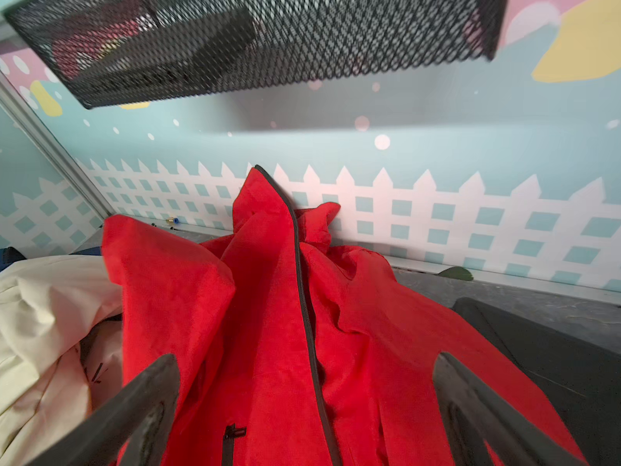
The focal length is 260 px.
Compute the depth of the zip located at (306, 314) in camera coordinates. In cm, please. 33 cm
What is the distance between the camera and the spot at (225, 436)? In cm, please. 33 cm
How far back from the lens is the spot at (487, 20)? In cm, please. 13 cm
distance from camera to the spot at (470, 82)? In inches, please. 12 in
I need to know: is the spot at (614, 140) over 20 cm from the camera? Yes
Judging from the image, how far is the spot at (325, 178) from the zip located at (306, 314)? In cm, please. 22 cm
